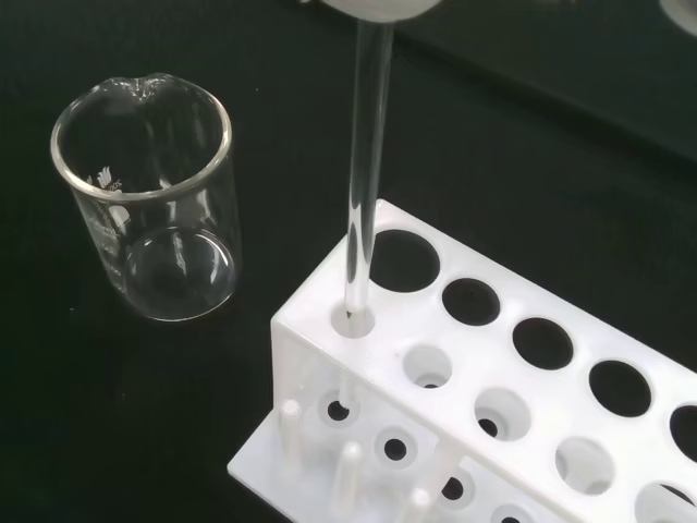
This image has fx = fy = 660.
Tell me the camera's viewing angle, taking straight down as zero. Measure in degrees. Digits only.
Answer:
36
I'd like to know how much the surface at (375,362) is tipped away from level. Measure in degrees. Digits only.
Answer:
1
